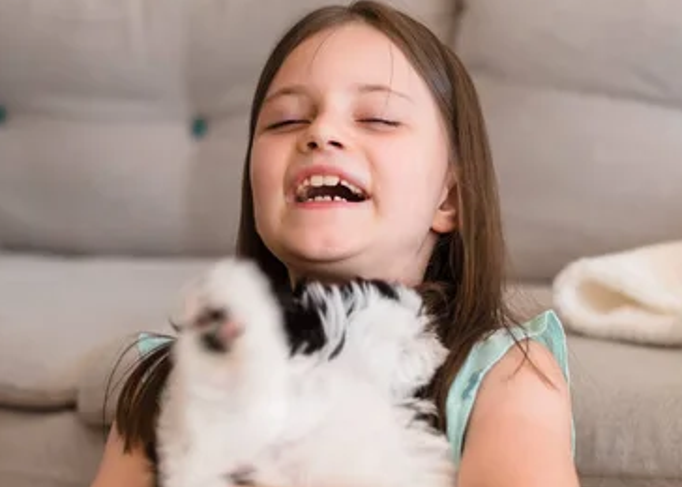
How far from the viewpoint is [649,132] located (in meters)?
1.51

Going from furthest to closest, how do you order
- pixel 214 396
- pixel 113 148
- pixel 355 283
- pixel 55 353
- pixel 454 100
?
pixel 113 148 → pixel 55 353 → pixel 454 100 → pixel 355 283 → pixel 214 396

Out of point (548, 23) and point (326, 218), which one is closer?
point (326, 218)

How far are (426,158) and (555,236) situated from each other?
71 cm

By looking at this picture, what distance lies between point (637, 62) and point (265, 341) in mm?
1108

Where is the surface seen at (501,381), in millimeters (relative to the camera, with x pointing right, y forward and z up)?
(117, 768, -101)

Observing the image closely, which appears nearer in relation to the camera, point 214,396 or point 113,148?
point 214,396

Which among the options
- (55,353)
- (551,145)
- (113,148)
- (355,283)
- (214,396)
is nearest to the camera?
(214,396)

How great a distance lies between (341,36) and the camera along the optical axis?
887 millimetres

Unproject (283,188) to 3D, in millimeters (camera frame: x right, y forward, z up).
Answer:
(-46, 837, 44)

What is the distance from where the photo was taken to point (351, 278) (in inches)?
33.2

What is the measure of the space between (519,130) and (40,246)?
3.13ft

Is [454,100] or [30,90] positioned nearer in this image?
[454,100]

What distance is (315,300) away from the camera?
69 centimetres

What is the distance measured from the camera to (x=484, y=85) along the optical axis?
1.61 meters

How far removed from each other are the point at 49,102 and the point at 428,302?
1.35m

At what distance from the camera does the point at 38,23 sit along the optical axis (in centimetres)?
200

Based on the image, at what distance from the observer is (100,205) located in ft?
6.27

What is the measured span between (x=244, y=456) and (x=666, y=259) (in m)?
0.80

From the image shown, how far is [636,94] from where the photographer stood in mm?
1535

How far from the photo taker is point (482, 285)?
2.91 ft

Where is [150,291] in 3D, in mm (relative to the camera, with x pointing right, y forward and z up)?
(-263, 1447, -66)

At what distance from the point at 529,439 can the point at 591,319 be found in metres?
0.49
